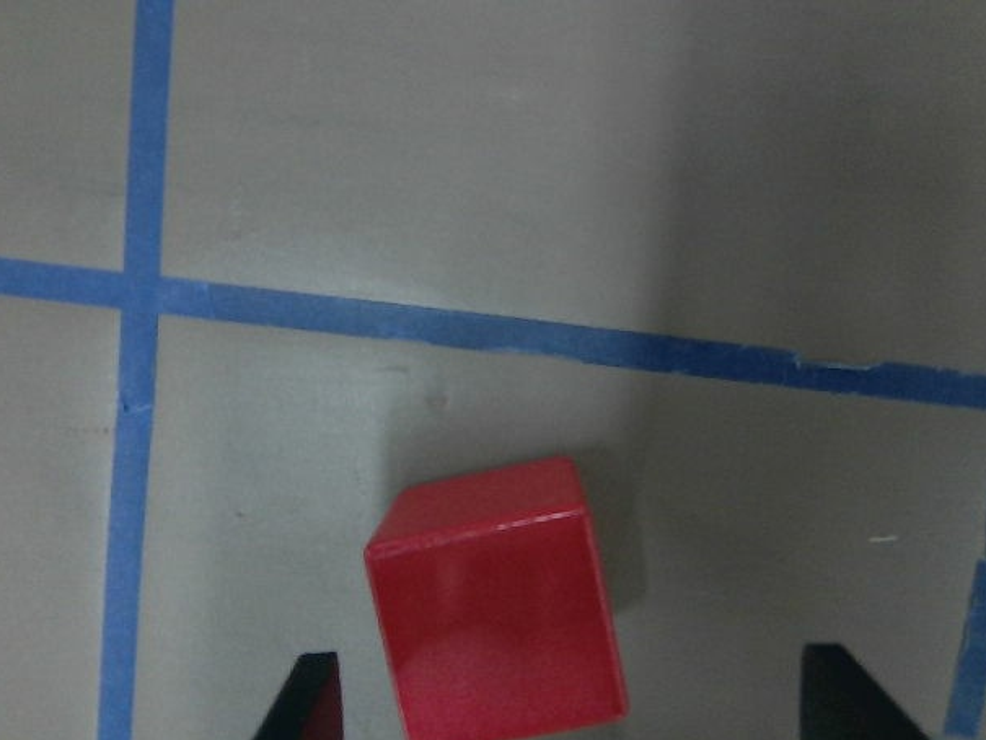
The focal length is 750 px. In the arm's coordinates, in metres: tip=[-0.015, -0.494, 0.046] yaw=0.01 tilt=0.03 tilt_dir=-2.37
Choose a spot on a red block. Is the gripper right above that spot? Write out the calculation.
Red block: at (481, 561)
Where the gripper would land: (564, 662)
Gap right in the picture: about -0.018 m
Gap up in the picture: about 0.022 m
Picture right, in the arm's axes = (cos(yaw), sin(yaw)) = (cos(0.01), sin(0.01)) = (1.000, 0.010)
Picture up, in the arm's axes = (-sin(yaw), cos(yaw)) = (-0.010, 1.000)
Move = gap right * picture right + gap up * picture up = -0.018 * (1.000, 0.010) + 0.022 * (-0.010, 1.000) = (-0.018, 0.022) m
Goal = tip + move = (-0.015, -0.494) + (-0.018, 0.022) = (-0.033, -0.472) m
Length of the move = sqrt((-0.018)^2 + 0.022^2) = 0.028 m
Lined up (within 0.02 m)? 0.028 >= 0.02, so no
